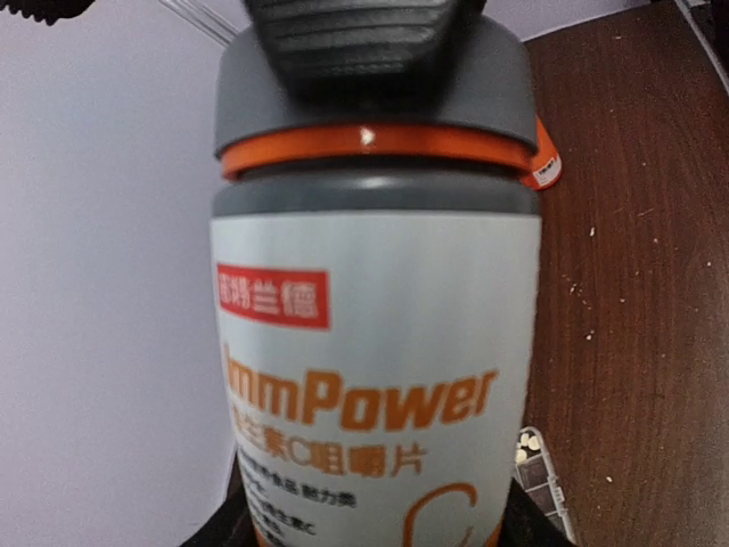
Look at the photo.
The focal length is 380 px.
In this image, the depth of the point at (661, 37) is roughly 33 centimeters.
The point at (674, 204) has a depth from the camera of 27 centimeters.
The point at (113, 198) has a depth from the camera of 50 centimeters.
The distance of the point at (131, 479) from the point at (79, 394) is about 16 centimeters.
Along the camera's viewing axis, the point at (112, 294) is 49 centimeters out.
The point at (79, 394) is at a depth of 44 centimeters.
